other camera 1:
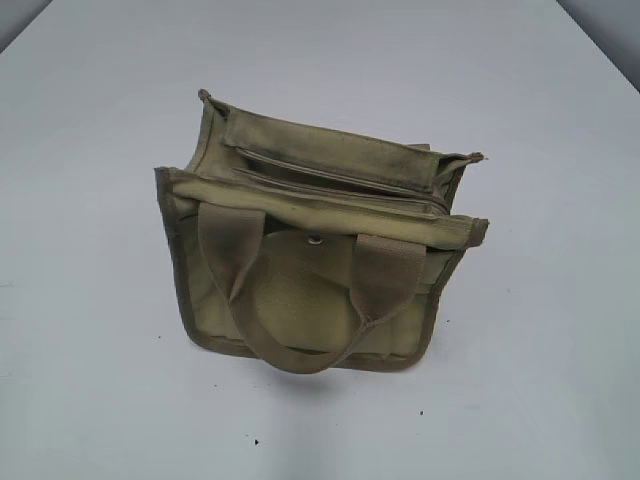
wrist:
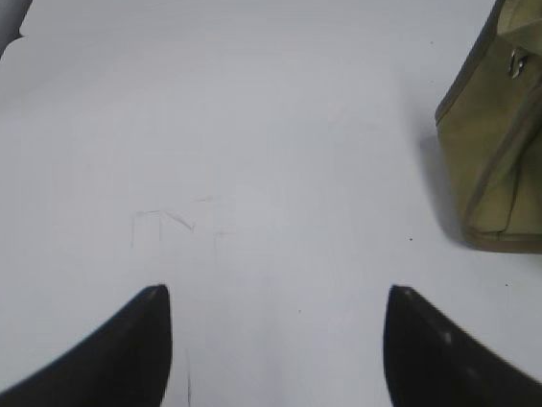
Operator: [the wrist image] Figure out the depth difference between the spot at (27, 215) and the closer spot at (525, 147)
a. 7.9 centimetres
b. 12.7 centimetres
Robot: a.
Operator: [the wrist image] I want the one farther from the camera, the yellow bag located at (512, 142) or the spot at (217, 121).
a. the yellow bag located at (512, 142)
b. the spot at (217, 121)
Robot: b.
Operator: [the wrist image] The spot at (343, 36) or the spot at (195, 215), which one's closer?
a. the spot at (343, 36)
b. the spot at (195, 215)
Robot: b.
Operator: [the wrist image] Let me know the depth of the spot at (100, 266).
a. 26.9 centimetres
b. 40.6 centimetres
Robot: b.
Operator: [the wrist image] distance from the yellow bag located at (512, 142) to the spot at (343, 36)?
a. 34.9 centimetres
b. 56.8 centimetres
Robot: a.
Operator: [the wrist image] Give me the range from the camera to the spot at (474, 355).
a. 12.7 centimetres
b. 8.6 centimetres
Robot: b.
